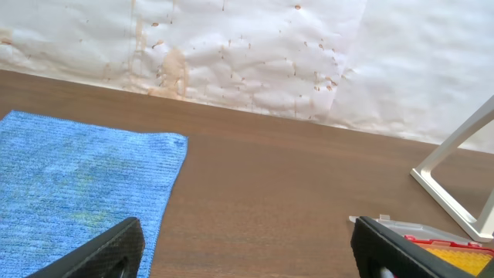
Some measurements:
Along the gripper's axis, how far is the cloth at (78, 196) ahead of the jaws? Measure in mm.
about 153 mm
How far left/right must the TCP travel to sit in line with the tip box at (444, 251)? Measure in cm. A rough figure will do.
right 21 cm
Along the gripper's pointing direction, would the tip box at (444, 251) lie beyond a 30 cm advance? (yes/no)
no
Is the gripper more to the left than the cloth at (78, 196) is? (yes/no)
no
